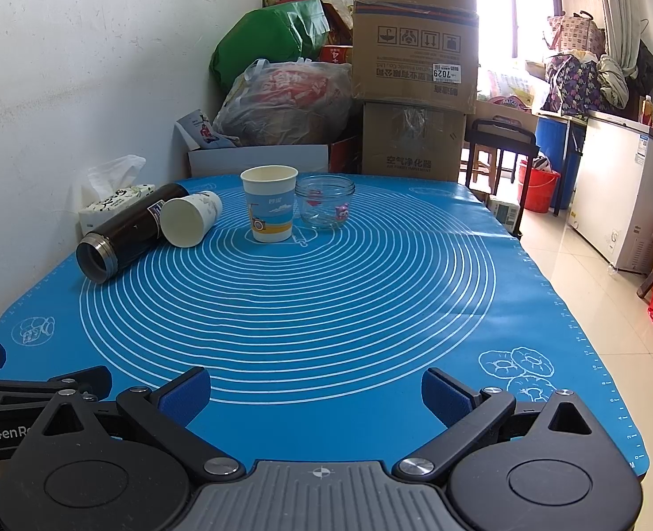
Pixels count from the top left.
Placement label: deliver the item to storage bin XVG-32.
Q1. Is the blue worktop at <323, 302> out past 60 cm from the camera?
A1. no

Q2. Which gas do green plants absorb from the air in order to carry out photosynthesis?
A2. Green plants absorb carbon dioxide for photosynthesis.

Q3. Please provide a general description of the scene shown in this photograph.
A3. A robotic gripper extends over a table covered by a blue mat, on which several containers have been placed. Cardboard boxes and plastic bags are piled at the far end of the table. To the right, a tiled floor leads towards further household items and a bright window.

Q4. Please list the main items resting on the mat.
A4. Two paper cups, a clear bowl-like container, a dark flask and a tissue pack.

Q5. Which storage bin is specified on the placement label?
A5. The label specifies storage bin XVG-32.

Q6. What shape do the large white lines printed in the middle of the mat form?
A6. The lines form a set of concentric circles.

